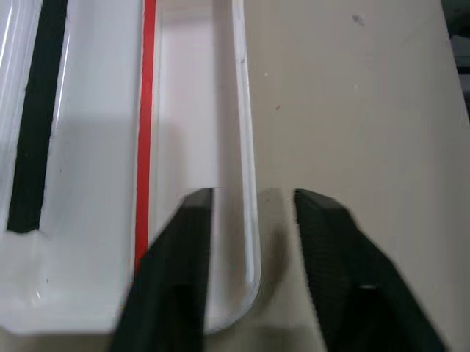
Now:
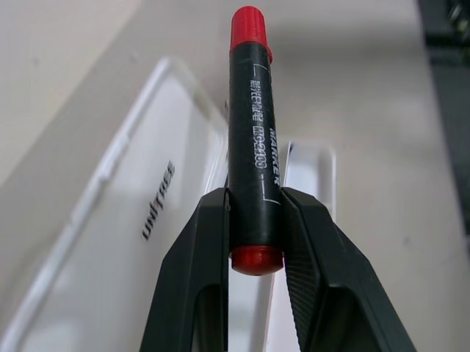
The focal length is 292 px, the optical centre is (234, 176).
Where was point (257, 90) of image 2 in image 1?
out of view
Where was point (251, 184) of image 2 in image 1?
moved
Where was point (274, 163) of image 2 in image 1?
moved
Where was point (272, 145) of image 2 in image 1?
moved
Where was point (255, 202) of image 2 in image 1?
moved
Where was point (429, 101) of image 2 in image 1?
out of view
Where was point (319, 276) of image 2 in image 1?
on the gripper
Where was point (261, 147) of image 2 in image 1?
moved
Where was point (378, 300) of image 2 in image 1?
on the gripper
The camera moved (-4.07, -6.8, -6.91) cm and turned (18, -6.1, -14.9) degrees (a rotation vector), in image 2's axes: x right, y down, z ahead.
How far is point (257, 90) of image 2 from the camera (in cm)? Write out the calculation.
In image 1: out of view, so can't triangulate
Estimated depth ≈ 11.5 cm
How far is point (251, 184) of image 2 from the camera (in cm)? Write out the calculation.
In image 1: it moved, so can't triangulate
Estimated depth ≈ 9.3 cm
